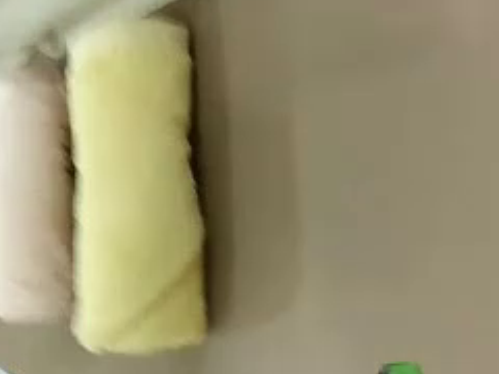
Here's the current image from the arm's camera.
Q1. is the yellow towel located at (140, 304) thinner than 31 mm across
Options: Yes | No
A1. No

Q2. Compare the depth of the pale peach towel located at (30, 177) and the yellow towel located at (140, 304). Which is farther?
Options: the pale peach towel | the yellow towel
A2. the pale peach towel

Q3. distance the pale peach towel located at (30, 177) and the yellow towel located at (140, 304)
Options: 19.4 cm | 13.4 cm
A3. 19.4 cm

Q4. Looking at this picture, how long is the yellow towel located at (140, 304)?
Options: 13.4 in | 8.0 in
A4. 8.0 in

